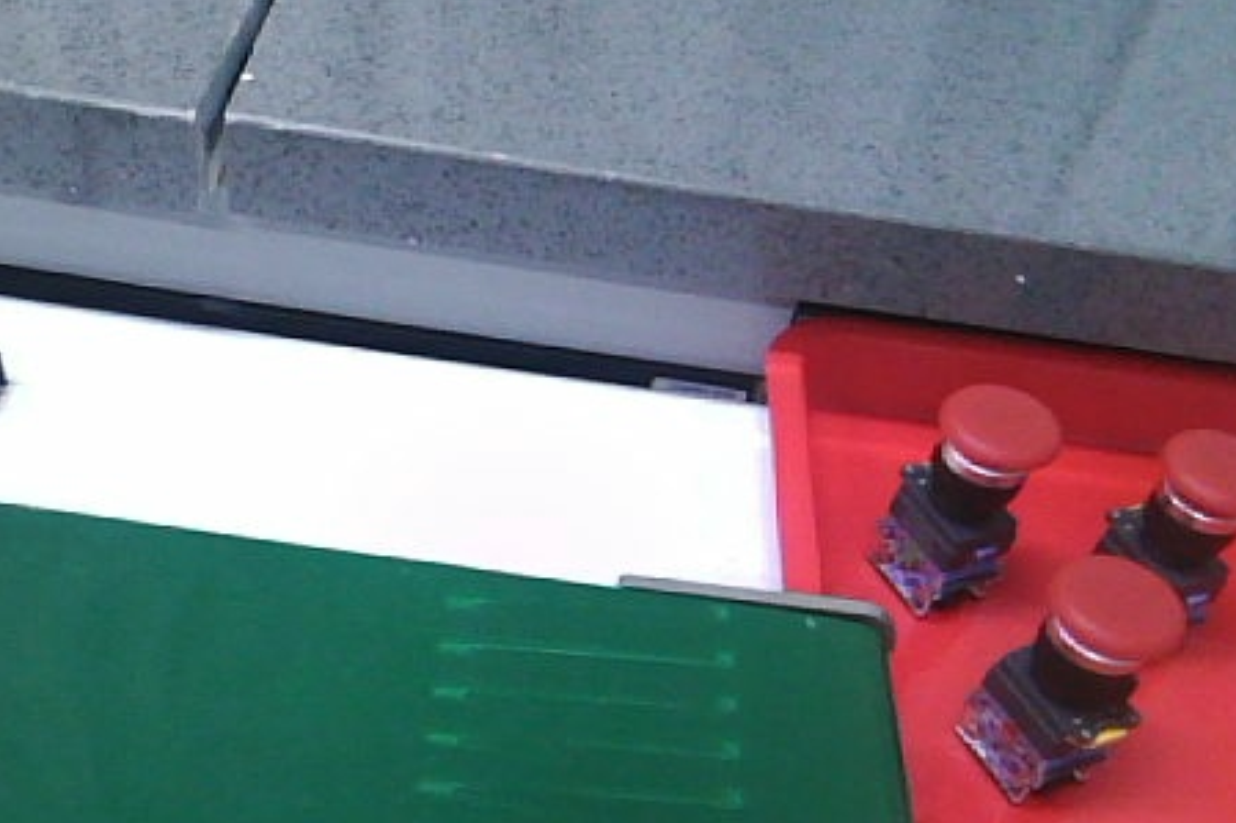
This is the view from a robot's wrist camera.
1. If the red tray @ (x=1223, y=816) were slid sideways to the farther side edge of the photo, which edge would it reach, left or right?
Left
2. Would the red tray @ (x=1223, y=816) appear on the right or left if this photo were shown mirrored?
Left
